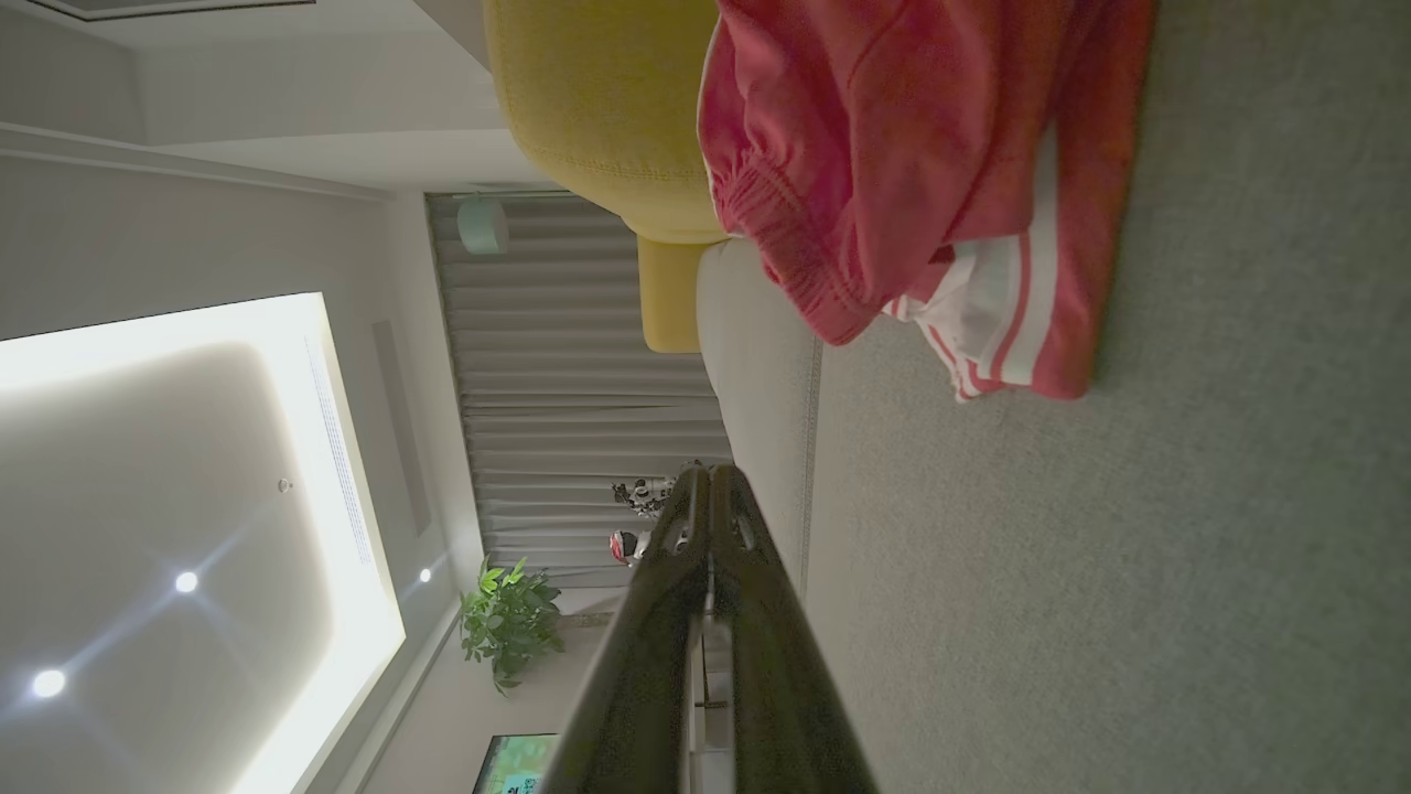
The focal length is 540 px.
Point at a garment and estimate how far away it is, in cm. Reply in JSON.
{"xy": [884, 103], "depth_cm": 13.3}
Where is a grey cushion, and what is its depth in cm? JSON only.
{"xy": [1109, 566], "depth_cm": 14.7}
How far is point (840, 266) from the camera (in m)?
0.151
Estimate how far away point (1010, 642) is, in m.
0.189
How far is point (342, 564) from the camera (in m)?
3.108
